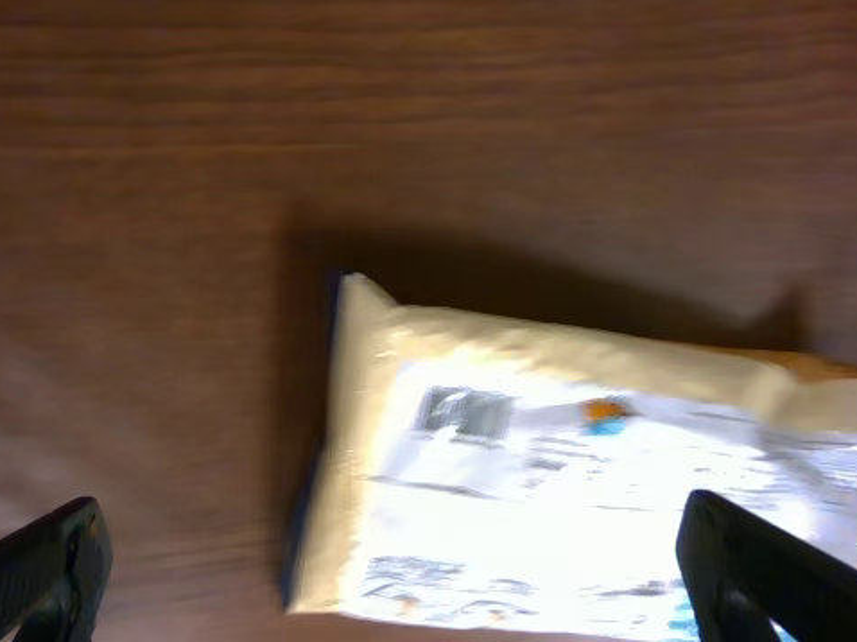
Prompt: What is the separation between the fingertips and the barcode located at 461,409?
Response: 8.0 centimetres.

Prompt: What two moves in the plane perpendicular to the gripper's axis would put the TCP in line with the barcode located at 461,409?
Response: 1.9 centimetres to the right / 2.7 centimetres down.

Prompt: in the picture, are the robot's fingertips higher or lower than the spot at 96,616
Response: Higher.

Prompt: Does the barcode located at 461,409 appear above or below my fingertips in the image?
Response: Above.

